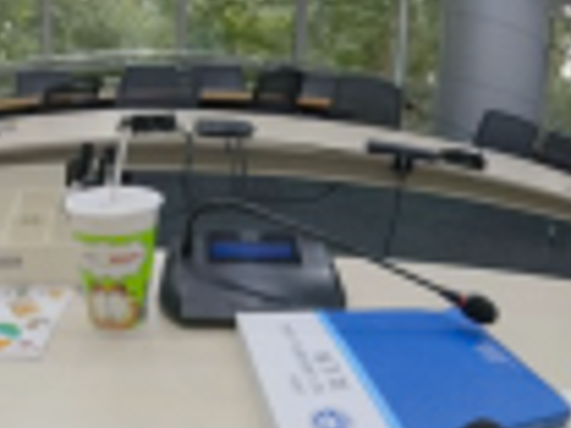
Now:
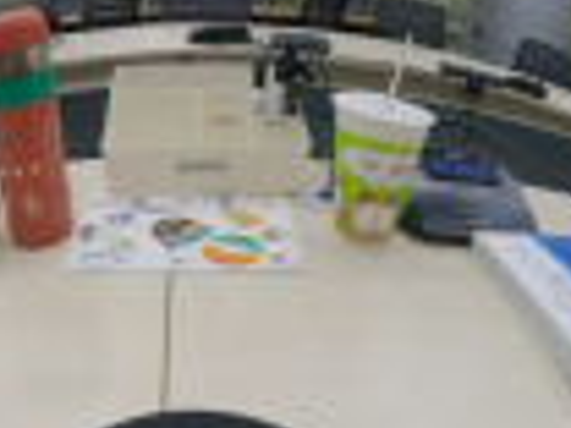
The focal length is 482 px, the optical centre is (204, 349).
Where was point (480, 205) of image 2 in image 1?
[266, 284]
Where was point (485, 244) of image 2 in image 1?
[242, 325]
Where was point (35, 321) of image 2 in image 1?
out of view
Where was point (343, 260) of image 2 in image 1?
[84, 346]
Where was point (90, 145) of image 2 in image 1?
hidden
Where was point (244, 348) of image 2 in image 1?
out of view
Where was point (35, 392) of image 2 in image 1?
out of view
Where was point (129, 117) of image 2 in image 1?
out of view
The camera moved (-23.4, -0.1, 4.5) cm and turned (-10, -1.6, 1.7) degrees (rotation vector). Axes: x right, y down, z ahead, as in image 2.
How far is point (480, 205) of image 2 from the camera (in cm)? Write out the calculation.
In image 1: (266, 284)
Lens distortion: too large to triangulate
Depth ~ 44.9 cm
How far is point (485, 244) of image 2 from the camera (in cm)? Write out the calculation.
In image 1: (242, 325)
Lens distortion: too large to triangulate
Depth ~ 41.4 cm
